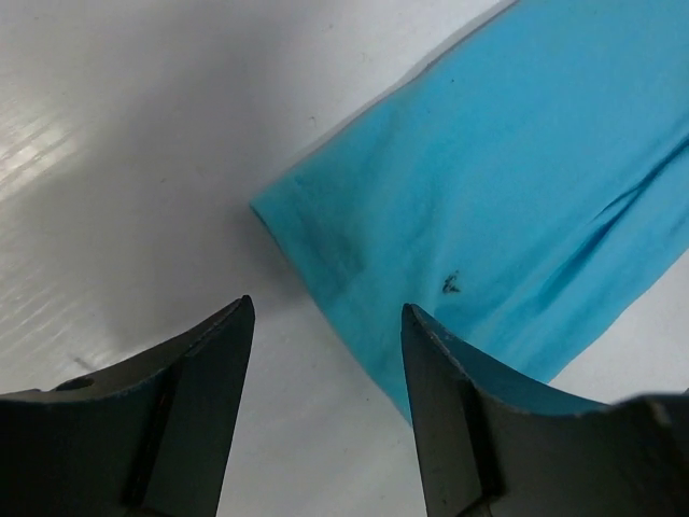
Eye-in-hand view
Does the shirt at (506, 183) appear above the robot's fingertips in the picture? Yes.
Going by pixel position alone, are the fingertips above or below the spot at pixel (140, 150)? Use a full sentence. In the image, the fingertips are below the spot at pixel (140, 150).
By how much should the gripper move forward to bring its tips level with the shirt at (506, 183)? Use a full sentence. Only counting the approach direction, the shirt at (506, 183) is forward of the fingertip plane by 3.0 inches.
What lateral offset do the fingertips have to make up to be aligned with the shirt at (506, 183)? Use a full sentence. Compared with the fingertips, the shirt at (506, 183) sits off to the side by 3.3 inches right.
